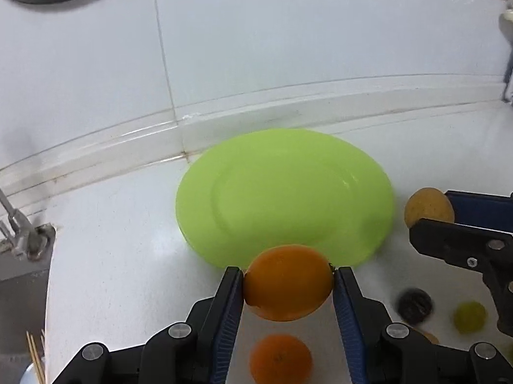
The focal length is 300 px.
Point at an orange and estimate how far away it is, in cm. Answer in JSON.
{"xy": [287, 282], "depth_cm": 10.5}
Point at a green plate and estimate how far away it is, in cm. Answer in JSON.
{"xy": [262, 190], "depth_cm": 31.3}
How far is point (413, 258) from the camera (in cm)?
25.6
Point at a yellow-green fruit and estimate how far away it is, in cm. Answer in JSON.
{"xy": [468, 317], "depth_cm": 18.9}
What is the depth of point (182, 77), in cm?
31.6
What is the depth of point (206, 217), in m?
0.273
